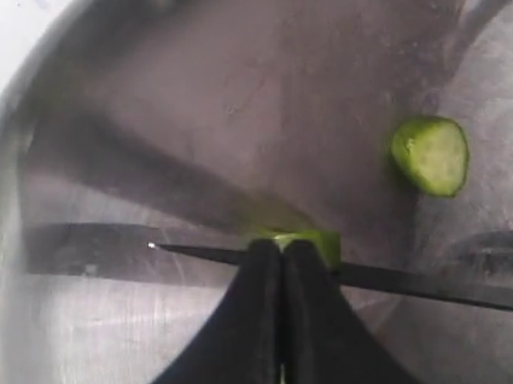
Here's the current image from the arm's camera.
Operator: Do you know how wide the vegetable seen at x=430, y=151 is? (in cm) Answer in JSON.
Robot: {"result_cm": 2}
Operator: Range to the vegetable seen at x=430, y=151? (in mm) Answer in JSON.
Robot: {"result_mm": 172}
